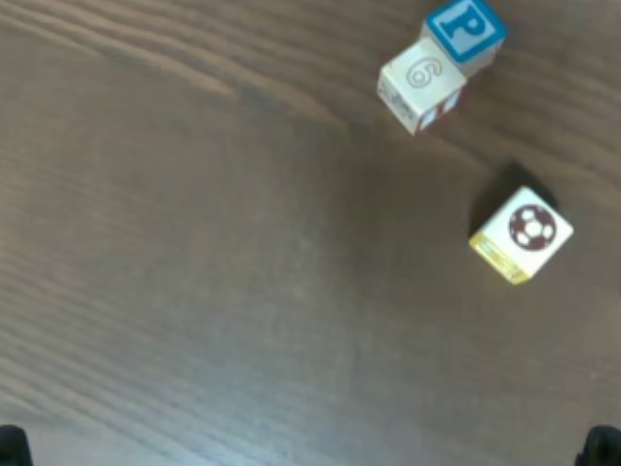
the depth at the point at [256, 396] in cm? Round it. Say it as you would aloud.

Thirty-two centimetres.

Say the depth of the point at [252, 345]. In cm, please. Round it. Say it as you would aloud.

Thirty-two centimetres.

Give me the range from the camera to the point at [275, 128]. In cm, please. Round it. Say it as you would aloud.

Thirty-five centimetres.

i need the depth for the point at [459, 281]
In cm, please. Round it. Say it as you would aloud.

Thirty-three centimetres.

